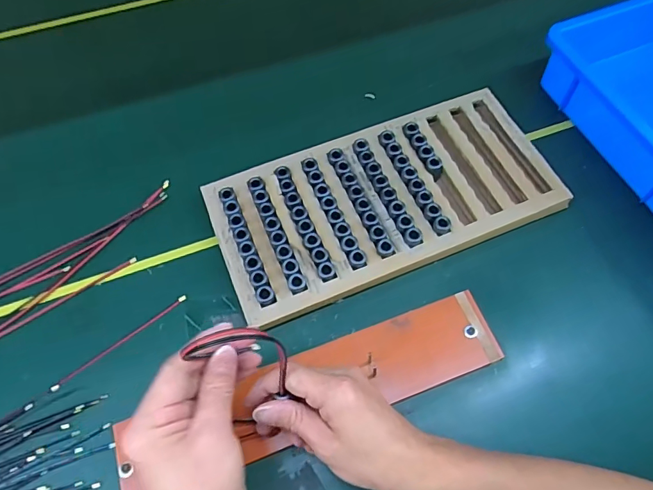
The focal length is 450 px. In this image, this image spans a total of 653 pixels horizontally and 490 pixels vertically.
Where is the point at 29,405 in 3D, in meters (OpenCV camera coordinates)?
(-0.266, 0.143, 0.421)

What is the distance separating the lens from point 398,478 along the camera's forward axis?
0.32m

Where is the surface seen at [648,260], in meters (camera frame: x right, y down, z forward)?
(0.328, 0.015, 0.447)

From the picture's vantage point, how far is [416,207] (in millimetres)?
466

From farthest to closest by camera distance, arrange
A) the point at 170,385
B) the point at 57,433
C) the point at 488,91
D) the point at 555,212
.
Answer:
the point at 488,91 > the point at 555,212 > the point at 57,433 > the point at 170,385

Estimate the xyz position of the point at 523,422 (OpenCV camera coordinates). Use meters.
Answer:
(0.175, 0.158, 0.394)

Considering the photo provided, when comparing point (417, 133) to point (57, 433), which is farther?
point (417, 133)

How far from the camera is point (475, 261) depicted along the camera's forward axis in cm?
45.8

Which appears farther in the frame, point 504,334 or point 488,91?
point 488,91

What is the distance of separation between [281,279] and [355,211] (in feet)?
0.34

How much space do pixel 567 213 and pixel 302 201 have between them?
283 mm

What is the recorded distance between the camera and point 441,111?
51.6 cm

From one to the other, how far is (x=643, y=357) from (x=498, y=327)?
0.14m

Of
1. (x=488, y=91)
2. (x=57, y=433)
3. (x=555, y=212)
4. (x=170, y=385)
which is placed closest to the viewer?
(x=170, y=385)

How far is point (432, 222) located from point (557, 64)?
24.1 cm

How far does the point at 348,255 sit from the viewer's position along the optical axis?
44.4cm

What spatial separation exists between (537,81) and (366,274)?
1.059 feet

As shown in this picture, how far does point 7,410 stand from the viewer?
0.42 meters

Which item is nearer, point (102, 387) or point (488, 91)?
point (102, 387)

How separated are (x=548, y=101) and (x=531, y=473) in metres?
0.42

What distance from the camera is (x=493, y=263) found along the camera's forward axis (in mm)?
459

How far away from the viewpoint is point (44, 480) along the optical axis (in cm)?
39.2

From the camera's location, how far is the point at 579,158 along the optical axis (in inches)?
19.92
